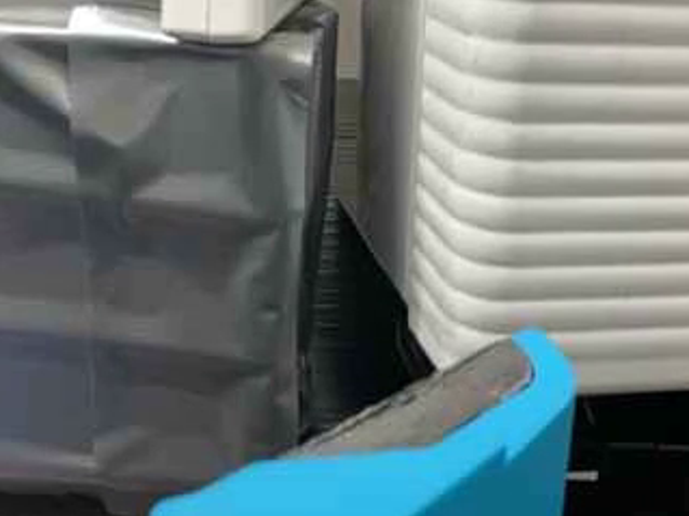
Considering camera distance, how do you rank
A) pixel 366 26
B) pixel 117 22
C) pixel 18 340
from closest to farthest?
1. pixel 117 22
2. pixel 18 340
3. pixel 366 26

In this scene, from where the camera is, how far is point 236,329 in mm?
222

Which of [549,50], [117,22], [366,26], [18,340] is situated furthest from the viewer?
[366,26]

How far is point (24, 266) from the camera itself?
0.721ft

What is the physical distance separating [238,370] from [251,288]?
0.022 meters

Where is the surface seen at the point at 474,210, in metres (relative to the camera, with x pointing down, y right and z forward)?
(-0.010, 0.027, 0.191)

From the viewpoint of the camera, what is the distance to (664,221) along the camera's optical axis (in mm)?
190

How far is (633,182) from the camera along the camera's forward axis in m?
0.187

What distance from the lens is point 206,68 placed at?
0.651 ft

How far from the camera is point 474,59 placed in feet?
0.600

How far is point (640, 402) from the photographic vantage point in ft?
0.915

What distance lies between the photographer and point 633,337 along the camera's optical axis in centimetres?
19.9

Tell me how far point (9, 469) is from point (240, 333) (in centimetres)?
7.0

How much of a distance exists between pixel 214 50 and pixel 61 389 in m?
0.092

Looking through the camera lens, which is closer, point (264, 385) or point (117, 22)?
point (117, 22)

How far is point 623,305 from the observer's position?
19.6 cm

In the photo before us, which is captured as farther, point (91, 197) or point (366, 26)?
point (366, 26)

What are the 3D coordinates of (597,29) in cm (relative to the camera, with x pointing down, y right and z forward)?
(-4.4, 4.8, 17.6)

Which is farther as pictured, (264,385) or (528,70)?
(264,385)

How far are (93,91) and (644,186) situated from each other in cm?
11.6

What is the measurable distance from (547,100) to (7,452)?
0.156m

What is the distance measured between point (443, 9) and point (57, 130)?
0.086m

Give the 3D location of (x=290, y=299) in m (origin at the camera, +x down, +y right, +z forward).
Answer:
(0.010, -0.012, 0.220)
